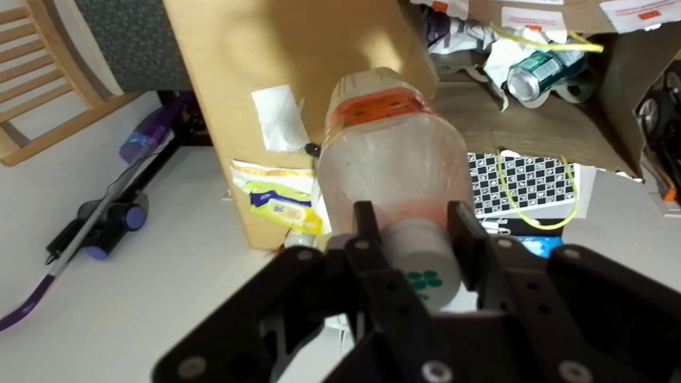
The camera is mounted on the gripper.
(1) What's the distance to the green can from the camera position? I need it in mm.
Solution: 546 millimeters
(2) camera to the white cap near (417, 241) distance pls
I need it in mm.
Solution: 148 millimeters
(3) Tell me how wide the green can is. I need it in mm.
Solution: 55 millimeters
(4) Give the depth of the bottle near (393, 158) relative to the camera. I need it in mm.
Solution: 181 millimeters
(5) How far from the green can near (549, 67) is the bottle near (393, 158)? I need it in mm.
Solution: 479 millimeters
